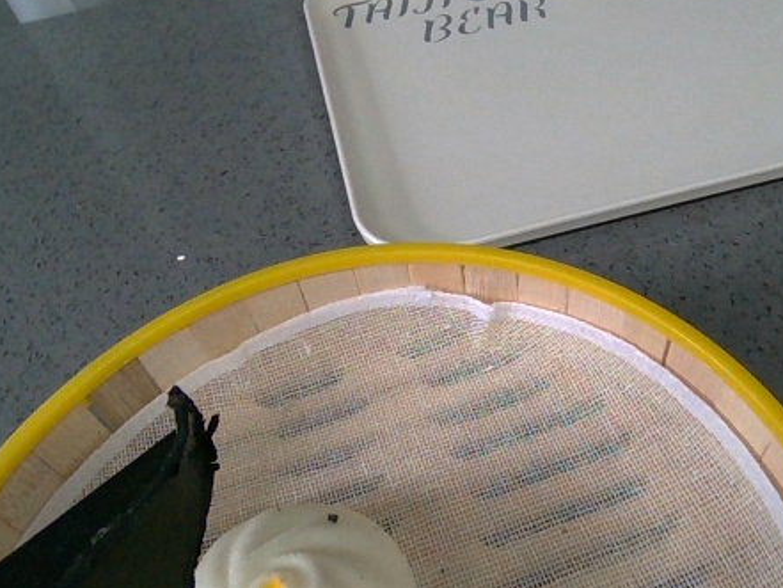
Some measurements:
Input: distance left right from fingers to the tray at <526, 89>?
A. right by 4.1 centimetres B. left by 4.1 centimetres
Output: A
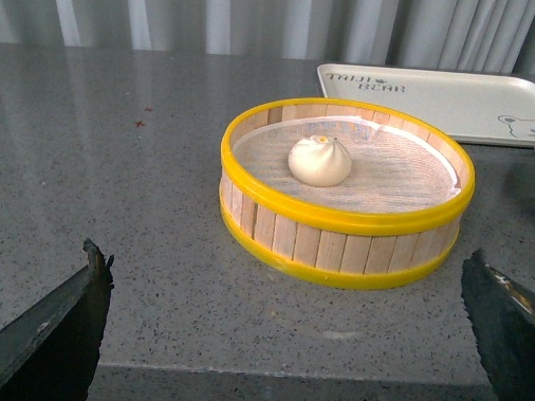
Input: distance left right from fingers to the basket at <345, 248>?
A. right by 6.2 centimetres B. left by 6.2 centimetres
Output: A
